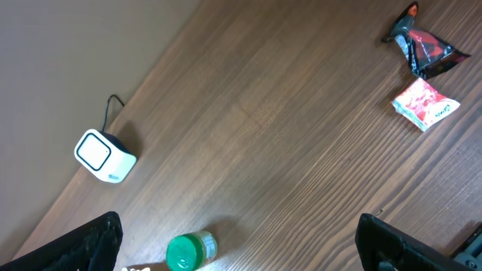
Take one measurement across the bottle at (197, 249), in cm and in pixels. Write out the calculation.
Physical span ≈ 9.5 cm
Edge pixels: (166, 258), (216, 245)
Span in the image = √((216 - 166)² + (258 - 245)²) = 52 px
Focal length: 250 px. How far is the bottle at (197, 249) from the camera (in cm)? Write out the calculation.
Depth = focal length · physical span / span in the image = 250 · 9.5 / 52 = 45.7 cm
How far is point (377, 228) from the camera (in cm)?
8.1
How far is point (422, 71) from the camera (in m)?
0.405
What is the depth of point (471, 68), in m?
0.389
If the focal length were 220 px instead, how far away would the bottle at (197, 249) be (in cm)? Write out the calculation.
Depth = focal length · physical span / span in the image = 220 · 9.5 / 52 = 40.2 cm
